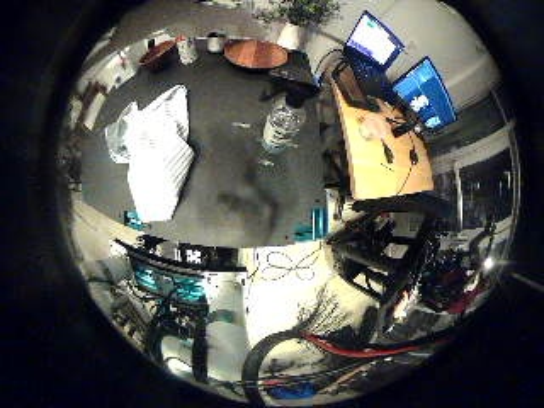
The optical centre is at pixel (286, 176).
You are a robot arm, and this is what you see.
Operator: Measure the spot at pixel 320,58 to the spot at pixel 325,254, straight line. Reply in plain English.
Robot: The distance of the spot at pixel 320,58 from the spot at pixel 325,254 is about 167.4 centimetres.
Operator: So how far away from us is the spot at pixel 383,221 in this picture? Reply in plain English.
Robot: Relative to the camera, the spot at pixel 383,221 sits at a depth of 116.3 centimetres.
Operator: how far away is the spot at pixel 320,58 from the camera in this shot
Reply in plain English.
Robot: The camera sees the spot at pixel 320,58 at a depth of 61.7 centimetres.
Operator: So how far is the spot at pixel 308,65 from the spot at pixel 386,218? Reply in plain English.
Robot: The distance separating the spot at pixel 308,65 and the spot at pixel 386,218 is roughly 165.1 centimetres.
